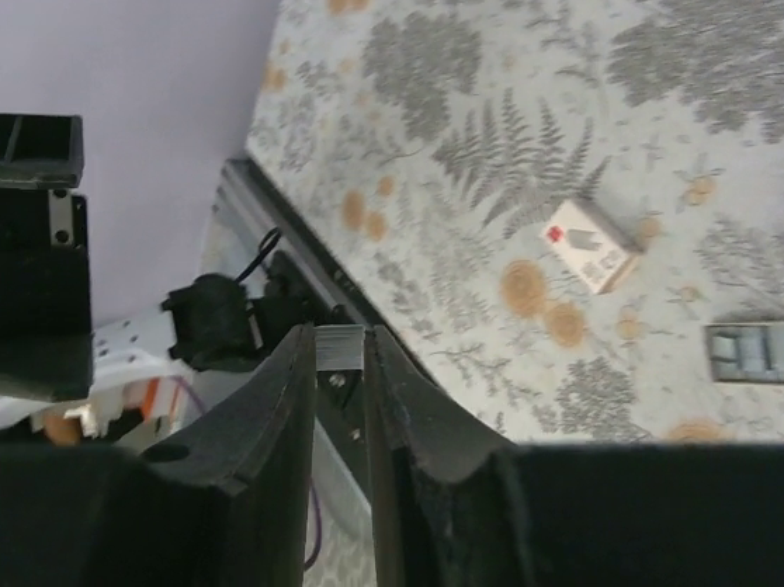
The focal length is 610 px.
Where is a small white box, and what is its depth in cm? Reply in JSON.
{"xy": [585, 239], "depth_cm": 35.9}
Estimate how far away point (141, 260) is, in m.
0.88
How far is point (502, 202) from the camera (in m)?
0.43
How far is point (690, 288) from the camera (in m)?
0.33
